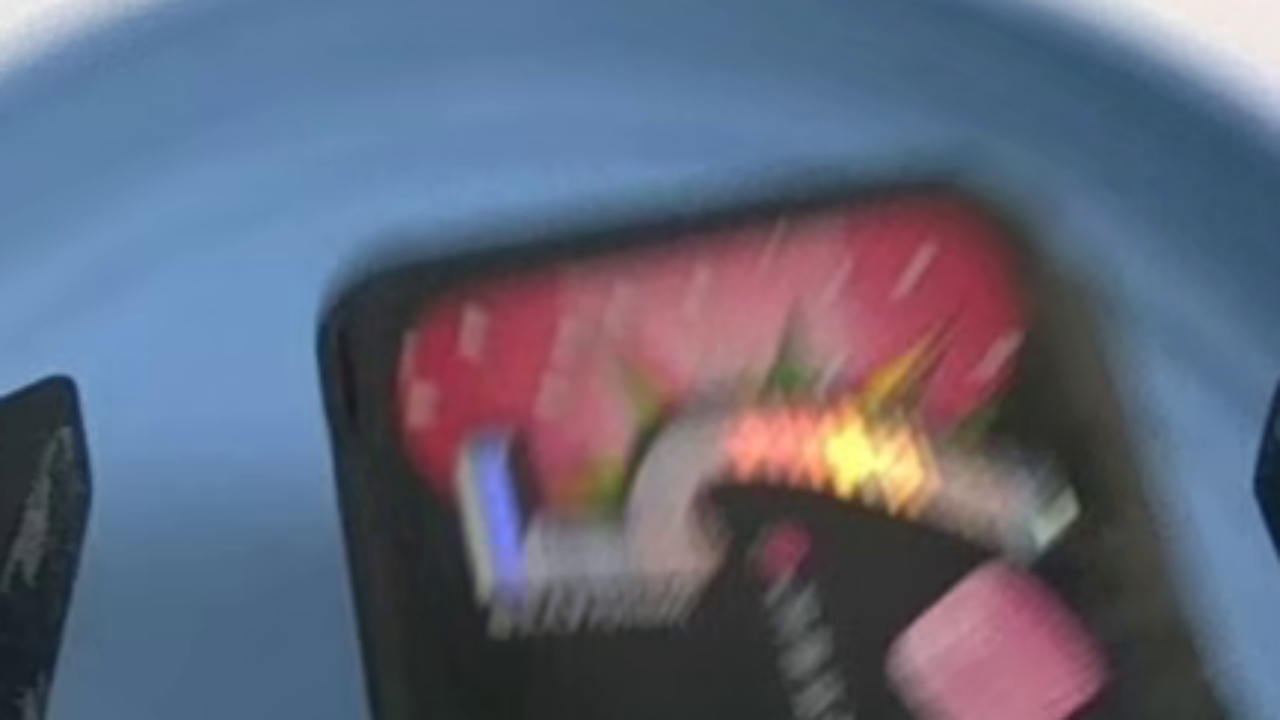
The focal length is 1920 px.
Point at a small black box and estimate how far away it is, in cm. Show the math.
Pixel: (798, 715)
Edge pixels: (369, 683), (1164, 538)
Size in pixels = sqrt((1164 - 369)^2 + (683 - 538)^2) = 808 px
Actual size: about 5.1 cm
Distance from the camera = focal length * actual size / size in pixels = 1920 * 5.1 / 808 = 12.1 cm
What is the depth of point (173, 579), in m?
0.192
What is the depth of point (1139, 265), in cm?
19.9
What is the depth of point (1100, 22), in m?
0.205
